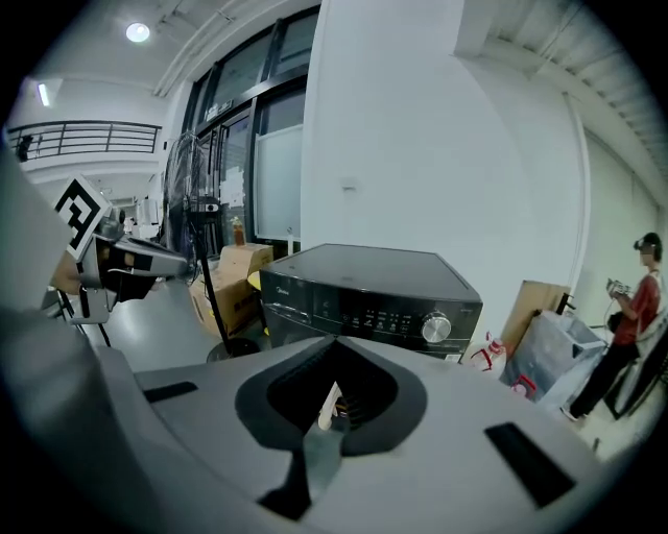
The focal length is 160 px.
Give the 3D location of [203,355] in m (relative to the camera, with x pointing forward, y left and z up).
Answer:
(0.902, 1.055, -0.740)

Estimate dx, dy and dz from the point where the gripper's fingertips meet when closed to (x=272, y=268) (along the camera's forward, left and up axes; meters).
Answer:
(0.341, 0.185, 0.031)

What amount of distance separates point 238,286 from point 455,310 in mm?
1407

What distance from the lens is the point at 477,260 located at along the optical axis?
81.1 cm

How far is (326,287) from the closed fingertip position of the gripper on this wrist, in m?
0.249

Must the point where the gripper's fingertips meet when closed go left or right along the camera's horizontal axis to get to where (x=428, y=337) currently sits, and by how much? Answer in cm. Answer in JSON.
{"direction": "right", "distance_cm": 19.2}

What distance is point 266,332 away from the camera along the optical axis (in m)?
1.243

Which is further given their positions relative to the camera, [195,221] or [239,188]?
[239,188]

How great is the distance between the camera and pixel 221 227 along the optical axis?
6.802 feet

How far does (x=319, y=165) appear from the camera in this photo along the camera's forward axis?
1034 millimetres

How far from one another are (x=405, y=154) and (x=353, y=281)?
920mm

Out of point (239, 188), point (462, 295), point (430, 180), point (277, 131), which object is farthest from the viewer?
point (239, 188)

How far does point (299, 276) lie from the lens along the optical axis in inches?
15.25

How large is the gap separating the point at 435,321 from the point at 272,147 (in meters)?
2.083

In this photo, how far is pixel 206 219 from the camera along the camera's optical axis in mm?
683

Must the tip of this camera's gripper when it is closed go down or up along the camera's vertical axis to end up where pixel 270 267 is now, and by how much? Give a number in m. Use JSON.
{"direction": "up", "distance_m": 0.033}

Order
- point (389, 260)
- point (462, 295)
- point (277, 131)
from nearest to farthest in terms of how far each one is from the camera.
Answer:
point (462, 295), point (389, 260), point (277, 131)

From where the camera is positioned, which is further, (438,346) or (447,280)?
(447,280)

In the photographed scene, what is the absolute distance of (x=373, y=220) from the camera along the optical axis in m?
0.999

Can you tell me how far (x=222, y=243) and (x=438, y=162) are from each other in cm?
279.2

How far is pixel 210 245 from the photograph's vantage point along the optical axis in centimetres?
220.9

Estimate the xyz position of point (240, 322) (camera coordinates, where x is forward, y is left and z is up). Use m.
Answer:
(1.221, 0.862, -0.550)

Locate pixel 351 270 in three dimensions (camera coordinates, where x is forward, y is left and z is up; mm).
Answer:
(442, -38, -27)

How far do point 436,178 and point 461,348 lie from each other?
92.1cm

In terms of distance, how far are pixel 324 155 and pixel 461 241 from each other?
1086mm

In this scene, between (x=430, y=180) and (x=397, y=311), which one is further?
(x=430, y=180)

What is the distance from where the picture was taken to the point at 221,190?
6.251 ft
